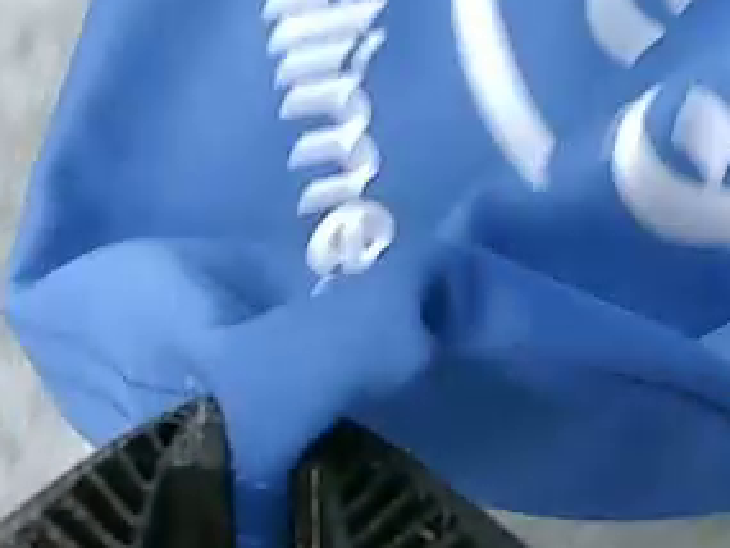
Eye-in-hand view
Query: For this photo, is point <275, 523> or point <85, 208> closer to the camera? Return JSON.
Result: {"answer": "point <275, 523>"}
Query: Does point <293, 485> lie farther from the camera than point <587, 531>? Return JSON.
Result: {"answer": false}
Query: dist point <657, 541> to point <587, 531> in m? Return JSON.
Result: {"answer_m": 0.012}
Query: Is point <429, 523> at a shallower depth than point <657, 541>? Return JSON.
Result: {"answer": true}
